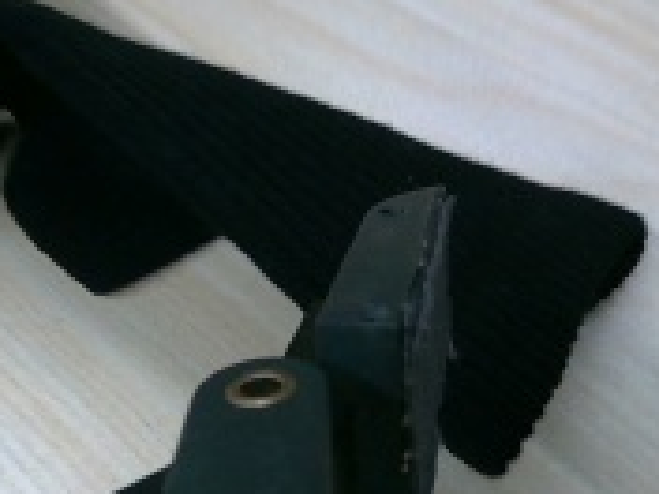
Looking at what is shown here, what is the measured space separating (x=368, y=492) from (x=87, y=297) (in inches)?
4.86

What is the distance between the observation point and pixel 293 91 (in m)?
0.192

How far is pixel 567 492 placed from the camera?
148mm

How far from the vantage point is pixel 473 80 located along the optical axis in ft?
0.624

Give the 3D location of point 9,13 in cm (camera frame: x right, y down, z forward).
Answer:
(-7.1, -5.3, 20.1)

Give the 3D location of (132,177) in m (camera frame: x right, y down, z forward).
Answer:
(-0.043, -0.016, 0.198)

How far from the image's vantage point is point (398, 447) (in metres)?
0.077

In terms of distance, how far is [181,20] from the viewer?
21.8 cm

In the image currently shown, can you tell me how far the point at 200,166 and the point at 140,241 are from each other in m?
0.023

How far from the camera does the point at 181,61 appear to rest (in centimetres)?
19.8

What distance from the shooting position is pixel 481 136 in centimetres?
18.3

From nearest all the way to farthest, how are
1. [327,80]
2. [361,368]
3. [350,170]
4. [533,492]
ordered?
[361,368] < [533,492] < [350,170] < [327,80]

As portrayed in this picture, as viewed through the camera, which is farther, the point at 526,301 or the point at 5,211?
the point at 5,211

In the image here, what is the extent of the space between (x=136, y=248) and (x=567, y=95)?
102 mm

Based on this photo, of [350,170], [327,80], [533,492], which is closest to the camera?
[533,492]

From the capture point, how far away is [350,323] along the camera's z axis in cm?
7.6

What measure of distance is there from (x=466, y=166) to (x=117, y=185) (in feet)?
0.259

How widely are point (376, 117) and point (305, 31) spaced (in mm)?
33

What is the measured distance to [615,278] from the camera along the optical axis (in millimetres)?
160

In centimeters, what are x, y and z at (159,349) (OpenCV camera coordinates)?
(-3.4, 2.1, 18.0)

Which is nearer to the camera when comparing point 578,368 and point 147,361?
point 578,368

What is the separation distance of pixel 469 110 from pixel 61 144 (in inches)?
3.75

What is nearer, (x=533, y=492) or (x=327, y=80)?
(x=533, y=492)
